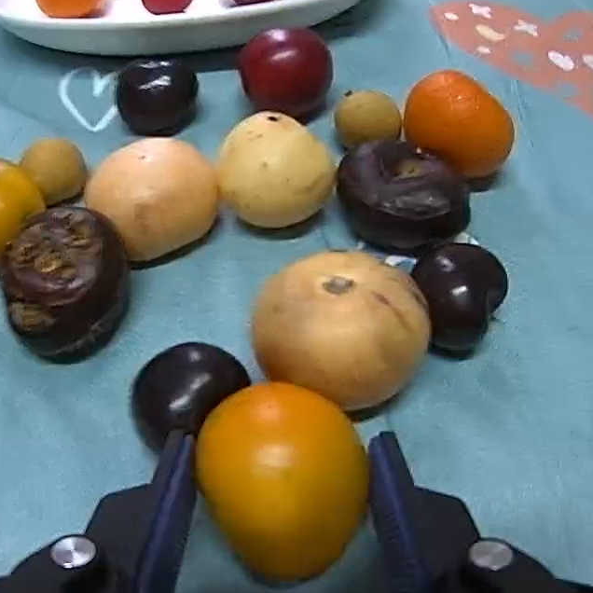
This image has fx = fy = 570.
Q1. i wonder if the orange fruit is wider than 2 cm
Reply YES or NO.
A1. YES

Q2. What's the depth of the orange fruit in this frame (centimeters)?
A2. 10.4 cm

